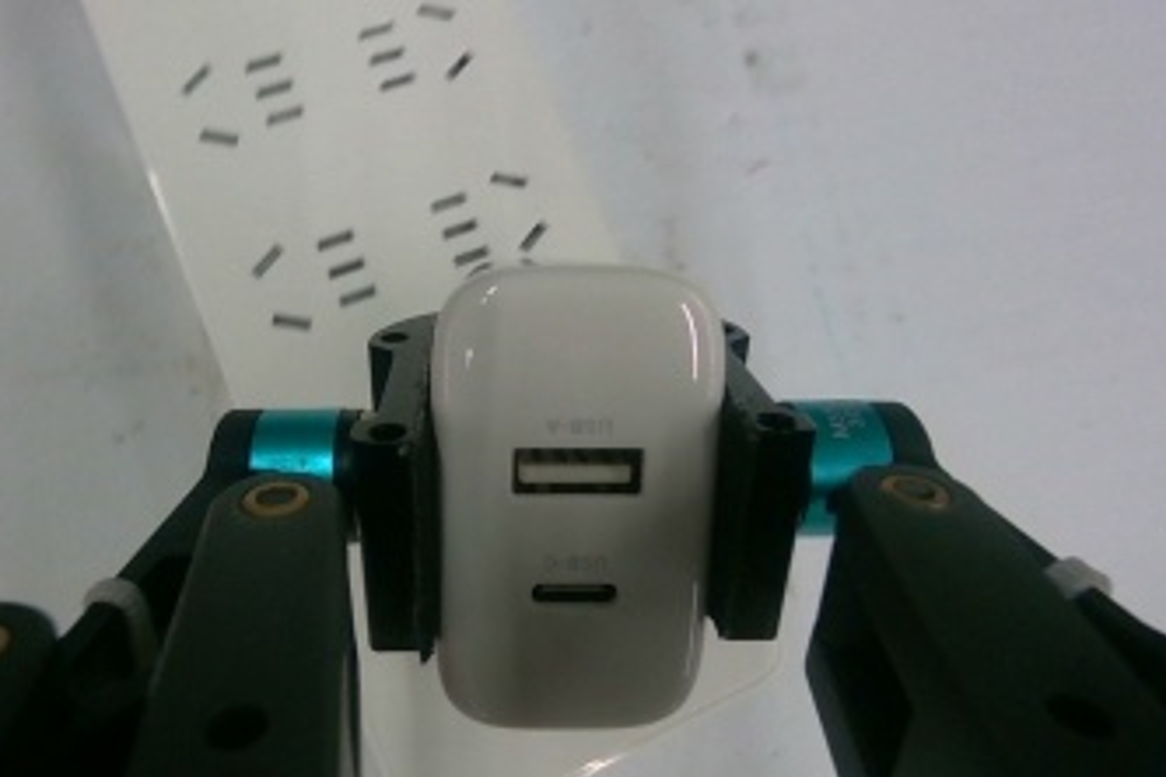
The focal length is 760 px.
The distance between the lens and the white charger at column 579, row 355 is 9 cm.
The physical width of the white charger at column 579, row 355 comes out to 3 cm.
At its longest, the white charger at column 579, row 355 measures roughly 6 cm.
